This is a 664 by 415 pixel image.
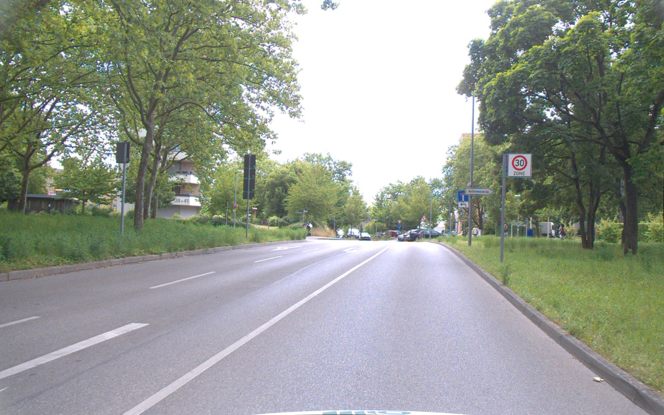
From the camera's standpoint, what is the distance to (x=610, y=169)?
26.5 meters

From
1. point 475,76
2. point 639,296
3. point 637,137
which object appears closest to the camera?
point 639,296

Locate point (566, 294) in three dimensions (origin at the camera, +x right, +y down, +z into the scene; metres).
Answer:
(3.76, 1.41, 9.15)

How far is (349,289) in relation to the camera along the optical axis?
10.7 meters

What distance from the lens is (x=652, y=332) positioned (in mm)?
6304

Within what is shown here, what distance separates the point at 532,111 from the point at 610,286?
16.7 metres

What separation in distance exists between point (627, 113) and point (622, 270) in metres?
10.2

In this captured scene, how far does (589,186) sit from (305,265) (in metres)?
16.7

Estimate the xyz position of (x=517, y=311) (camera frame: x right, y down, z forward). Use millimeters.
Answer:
(2861, 1624, 8860)

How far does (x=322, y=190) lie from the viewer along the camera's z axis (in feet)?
218

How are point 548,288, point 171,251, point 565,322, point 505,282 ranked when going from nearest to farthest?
1. point 565,322
2. point 548,288
3. point 505,282
4. point 171,251

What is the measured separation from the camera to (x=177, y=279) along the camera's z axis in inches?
469

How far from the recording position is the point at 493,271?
13120 millimetres

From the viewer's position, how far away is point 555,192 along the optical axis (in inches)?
1066

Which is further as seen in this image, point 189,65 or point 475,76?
point 475,76

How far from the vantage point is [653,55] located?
10.9 meters

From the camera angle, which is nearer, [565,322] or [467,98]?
[565,322]

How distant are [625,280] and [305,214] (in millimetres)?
55494

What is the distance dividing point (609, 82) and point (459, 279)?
7.81 m

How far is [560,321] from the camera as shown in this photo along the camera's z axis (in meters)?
7.36

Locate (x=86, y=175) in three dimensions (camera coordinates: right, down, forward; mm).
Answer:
(-24001, -2594, 53454)

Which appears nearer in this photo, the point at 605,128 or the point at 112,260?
the point at 112,260

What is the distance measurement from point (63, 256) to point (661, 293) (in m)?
12.3
